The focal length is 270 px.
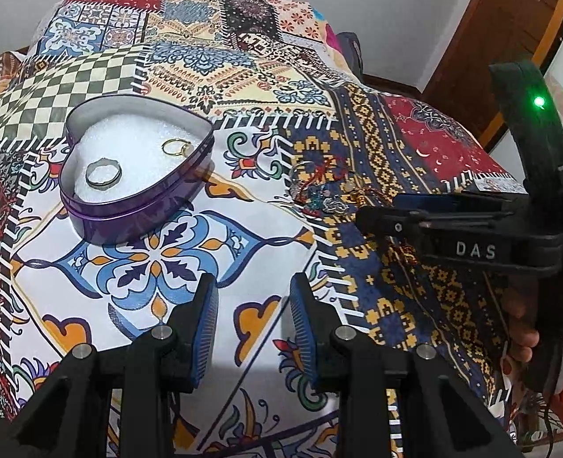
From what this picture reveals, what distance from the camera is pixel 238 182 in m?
0.181

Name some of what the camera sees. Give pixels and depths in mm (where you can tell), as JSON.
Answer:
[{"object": "heart-shaped purple tin", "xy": [139, 175], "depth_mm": 132}, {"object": "plain band ring", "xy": [103, 175]}, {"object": "patchwork bedspread", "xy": [254, 175], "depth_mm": 190}, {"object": "thin gold ring", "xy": [177, 146]}]

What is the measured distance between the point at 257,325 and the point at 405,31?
6.825 ft

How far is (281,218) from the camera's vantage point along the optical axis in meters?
0.172

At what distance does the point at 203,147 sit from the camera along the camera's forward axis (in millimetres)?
149

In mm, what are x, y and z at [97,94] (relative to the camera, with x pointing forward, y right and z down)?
(170, -154, -113)

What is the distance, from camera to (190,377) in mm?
66

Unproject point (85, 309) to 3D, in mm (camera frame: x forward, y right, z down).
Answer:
(100, -91, 40)

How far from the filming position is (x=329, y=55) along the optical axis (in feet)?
1.913

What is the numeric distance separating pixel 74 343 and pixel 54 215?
0.082 m

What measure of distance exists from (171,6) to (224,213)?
60.1cm

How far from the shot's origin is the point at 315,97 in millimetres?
227

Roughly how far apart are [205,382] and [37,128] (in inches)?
8.63

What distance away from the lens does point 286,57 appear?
492mm

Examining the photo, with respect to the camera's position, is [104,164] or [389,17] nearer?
[104,164]

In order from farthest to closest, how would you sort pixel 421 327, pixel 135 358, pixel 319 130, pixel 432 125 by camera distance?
pixel 432 125, pixel 319 130, pixel 421 327, pixel 135 358

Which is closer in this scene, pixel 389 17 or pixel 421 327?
pixel 421 327

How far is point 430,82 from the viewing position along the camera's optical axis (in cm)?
169.7
